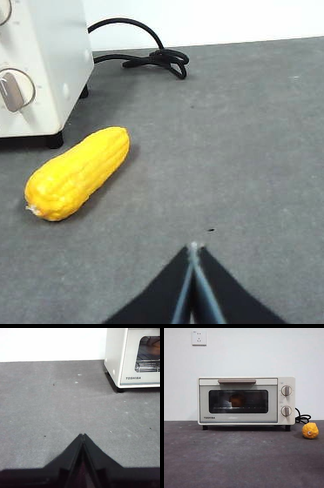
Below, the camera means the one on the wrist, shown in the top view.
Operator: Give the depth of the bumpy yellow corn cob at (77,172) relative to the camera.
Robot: 328 mm
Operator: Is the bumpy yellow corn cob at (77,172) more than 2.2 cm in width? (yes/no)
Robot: Yes
